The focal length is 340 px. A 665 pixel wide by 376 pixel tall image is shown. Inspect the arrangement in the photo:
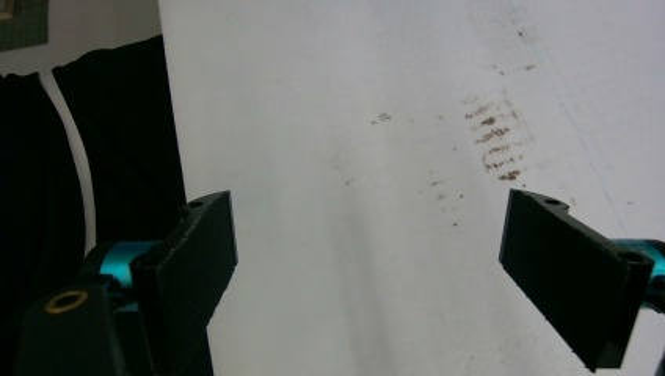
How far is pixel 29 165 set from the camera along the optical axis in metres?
0.315

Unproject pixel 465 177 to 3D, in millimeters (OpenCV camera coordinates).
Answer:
(99, -7, 253)

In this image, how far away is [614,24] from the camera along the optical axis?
281mm

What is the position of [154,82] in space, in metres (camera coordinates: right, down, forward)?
(-0.210, -0.124, 0.401)

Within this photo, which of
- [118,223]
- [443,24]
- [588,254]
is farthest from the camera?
[118,223]

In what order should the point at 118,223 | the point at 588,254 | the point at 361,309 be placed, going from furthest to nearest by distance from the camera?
1. the point at 118,223
2. the point at 361,309
3. the point at 588,254

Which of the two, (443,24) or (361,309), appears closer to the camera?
(361,309)

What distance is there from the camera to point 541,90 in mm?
269

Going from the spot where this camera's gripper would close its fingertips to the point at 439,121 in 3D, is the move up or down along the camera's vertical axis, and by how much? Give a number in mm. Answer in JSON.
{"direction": "up", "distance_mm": 58}

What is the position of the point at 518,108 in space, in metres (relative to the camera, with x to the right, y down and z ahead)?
(0.146, -0.062, 0.265)

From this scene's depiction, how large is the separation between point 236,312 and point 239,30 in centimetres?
23.2

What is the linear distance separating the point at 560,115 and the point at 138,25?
1.214 m

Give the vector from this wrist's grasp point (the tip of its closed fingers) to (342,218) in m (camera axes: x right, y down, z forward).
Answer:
(-0.001, 0.016, 0.137)

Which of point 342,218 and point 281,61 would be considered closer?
point 342,218

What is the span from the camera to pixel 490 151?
0.258 meters

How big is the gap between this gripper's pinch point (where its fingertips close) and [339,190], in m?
0.143

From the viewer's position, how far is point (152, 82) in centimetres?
40.1

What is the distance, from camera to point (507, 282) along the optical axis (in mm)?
233

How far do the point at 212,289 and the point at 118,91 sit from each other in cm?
39.7

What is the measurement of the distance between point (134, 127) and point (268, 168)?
22.5cm

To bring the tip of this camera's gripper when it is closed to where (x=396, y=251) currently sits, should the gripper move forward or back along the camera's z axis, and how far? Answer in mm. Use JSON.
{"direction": "forward", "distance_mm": 130}

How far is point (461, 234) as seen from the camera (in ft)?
0.797

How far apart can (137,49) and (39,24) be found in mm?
1019

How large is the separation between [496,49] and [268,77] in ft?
0.621

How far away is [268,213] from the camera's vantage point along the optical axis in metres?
0.253

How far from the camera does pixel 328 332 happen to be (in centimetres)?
23.0

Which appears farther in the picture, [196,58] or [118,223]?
[118,223]
